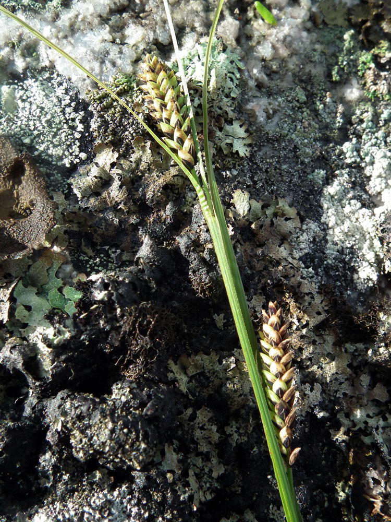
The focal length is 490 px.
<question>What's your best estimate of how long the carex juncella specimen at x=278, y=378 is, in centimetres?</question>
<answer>1.8 cm</answer>
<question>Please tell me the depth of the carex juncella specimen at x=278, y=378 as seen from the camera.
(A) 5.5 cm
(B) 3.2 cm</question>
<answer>A</answer>
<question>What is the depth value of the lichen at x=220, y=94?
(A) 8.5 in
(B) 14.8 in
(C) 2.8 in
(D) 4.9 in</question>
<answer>C</answer>
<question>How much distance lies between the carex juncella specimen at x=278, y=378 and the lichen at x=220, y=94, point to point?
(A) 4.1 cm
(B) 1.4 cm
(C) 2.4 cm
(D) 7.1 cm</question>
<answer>A</answer>
